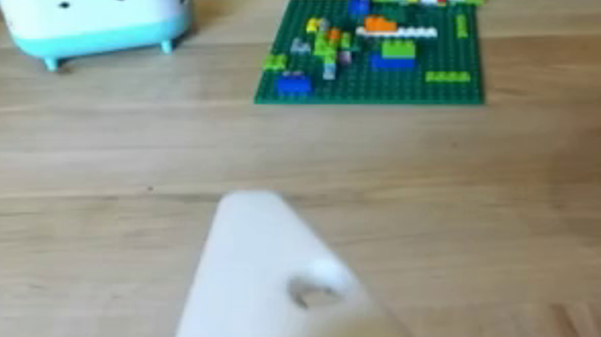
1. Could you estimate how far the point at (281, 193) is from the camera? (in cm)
about 44.6 cm
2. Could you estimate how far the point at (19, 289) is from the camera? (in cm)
about 41.1 cm
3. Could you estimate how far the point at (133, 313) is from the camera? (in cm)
about 38.8 cm
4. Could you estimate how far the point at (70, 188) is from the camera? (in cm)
about 46.9 cm
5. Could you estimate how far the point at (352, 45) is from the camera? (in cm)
about 56.5 cm
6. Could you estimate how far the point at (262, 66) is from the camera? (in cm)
about 56.1 cm
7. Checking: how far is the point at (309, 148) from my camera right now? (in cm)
about 48.0 cm
